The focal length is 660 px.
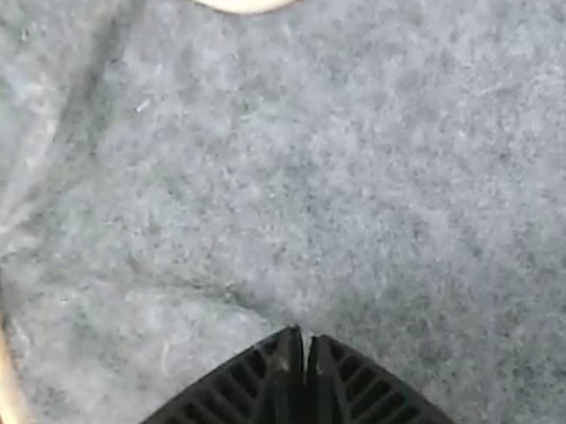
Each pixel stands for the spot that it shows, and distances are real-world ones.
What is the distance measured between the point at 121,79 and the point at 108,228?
1.25 inches

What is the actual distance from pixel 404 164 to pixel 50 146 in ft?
0.244

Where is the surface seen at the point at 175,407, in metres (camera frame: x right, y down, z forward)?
(-0.016, 0.030, 0.103)

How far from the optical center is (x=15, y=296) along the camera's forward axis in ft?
0.475

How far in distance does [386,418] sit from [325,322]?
0.035 metres

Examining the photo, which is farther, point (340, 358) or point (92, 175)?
point (92, 175)

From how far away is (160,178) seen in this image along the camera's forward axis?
5.67 inches

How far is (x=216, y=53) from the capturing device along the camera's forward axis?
145 mm

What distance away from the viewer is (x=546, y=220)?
129 millimetres

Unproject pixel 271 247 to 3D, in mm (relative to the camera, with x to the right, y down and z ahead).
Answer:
(-2, 7, 138)

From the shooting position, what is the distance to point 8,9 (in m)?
0.154

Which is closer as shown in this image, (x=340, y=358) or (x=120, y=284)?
(x=340, y=358)

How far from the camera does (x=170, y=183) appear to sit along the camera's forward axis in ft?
0.471

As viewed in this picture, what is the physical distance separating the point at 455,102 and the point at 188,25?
0.059 metres

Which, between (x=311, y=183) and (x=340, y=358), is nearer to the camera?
(x=340, y=358)

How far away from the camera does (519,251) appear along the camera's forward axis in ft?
0.425

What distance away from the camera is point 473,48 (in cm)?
13.6

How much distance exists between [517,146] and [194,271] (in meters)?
0.071

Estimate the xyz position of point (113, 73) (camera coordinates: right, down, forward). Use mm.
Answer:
(-36, -29, 148)

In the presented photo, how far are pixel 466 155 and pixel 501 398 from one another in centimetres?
4.9

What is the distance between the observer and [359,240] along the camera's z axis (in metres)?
0.135
